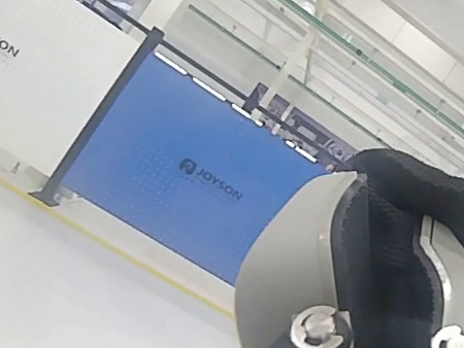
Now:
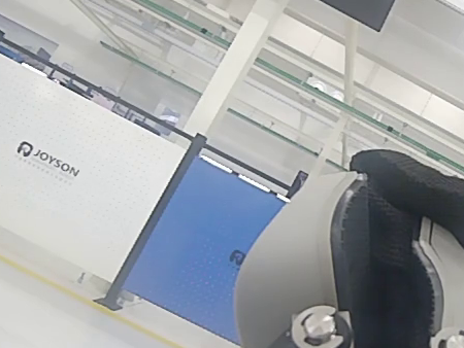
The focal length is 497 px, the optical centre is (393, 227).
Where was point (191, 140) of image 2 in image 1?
[146, 34]
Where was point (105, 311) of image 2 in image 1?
[40, 206]
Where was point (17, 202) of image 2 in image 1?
out of view
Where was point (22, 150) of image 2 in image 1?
out of view
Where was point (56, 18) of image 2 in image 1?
out of view
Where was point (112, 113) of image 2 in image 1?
out of view
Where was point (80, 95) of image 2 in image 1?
out of view
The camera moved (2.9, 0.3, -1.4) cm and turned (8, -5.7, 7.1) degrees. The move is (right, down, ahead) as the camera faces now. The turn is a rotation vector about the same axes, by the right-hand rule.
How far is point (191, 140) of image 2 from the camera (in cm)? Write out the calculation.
Same point in image 1: (146, 34)
Lens distortion: too large to triangulate
Estimated depth ≈ 318.3 cm
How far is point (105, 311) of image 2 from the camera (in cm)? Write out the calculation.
Same point in image 1: (40, 206)
Lens distortion: too large to triangulate
Estimated depth ≈ 292.2 cm
